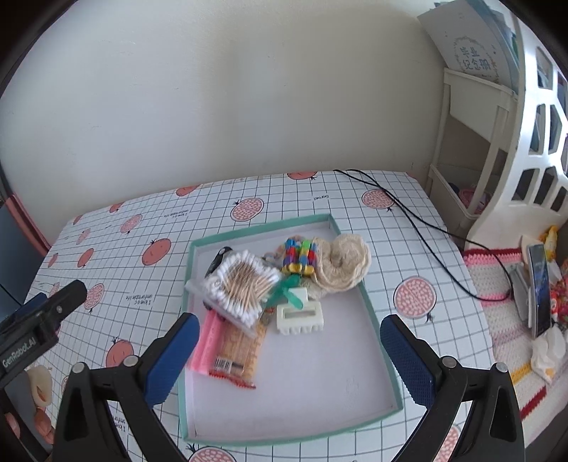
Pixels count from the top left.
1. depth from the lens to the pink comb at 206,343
Approximately 8.9 in
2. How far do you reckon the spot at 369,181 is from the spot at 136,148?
Approximately 25.2 in
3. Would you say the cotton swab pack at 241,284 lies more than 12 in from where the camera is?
Nope
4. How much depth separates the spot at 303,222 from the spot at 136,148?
Approximately 5.0 in
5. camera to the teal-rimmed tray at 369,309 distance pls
Approximately 9.3 in
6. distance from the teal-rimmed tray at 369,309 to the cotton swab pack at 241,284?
Approximately 5.8 in
